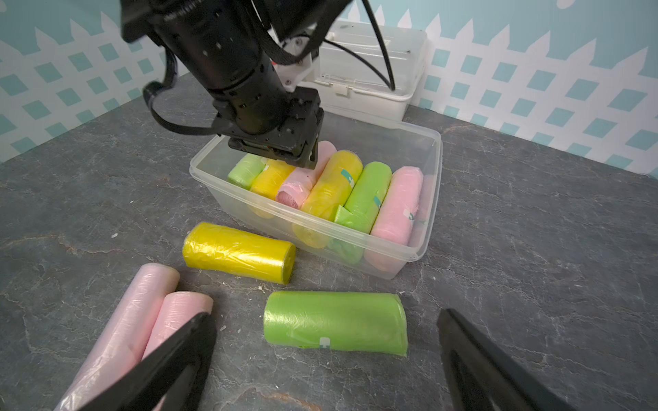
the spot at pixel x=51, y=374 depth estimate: 24.0 cm
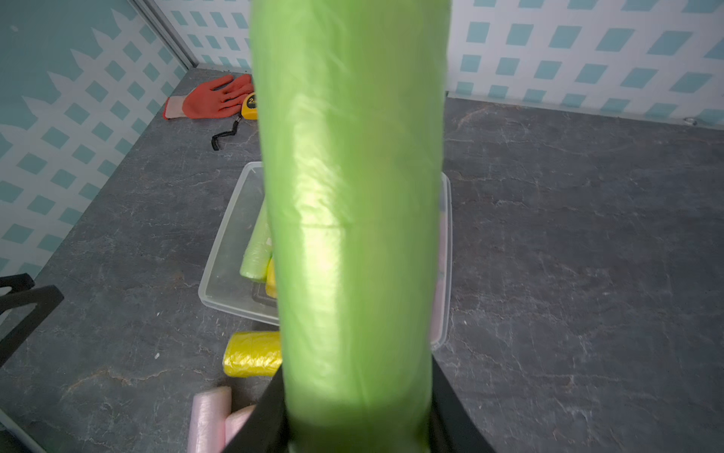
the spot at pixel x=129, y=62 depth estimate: 59.9 cm
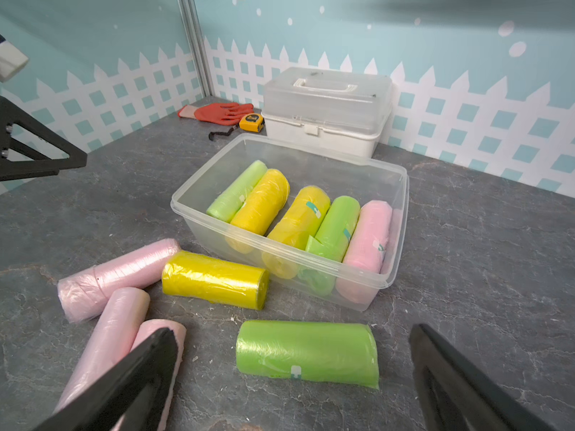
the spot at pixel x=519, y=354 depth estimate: 27.3 cm
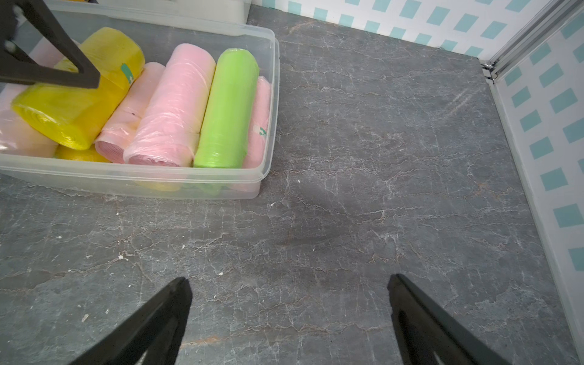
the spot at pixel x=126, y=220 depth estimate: 24.1 cm
